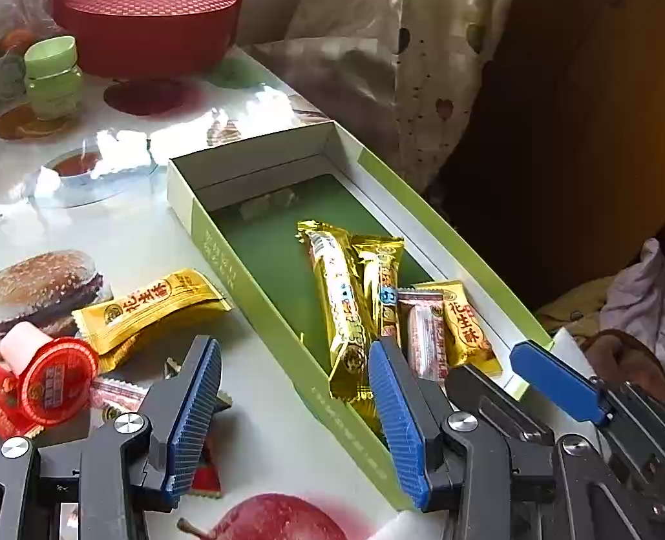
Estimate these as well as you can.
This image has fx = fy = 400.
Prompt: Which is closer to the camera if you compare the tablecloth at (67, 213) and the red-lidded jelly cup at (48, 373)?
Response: red-lidded jelly cup

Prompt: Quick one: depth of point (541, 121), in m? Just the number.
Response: 0.783

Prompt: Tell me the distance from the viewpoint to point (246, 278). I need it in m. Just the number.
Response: 0.198

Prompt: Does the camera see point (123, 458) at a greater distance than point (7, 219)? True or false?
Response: False.

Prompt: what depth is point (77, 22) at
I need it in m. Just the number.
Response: 0.277

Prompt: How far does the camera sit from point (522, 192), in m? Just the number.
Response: 0.897

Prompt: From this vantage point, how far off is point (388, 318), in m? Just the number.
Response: 0.220

